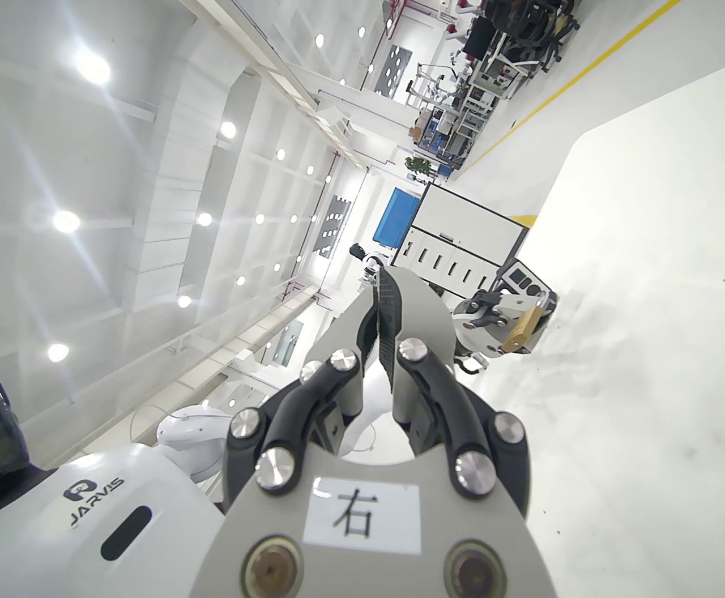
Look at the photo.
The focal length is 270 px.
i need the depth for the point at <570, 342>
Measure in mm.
333 mm
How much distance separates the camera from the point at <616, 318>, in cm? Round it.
28 cm
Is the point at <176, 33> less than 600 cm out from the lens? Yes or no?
yes
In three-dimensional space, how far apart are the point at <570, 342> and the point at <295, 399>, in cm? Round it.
39 cm
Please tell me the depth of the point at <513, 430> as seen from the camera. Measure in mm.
80 mm
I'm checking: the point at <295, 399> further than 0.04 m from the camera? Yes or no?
yes
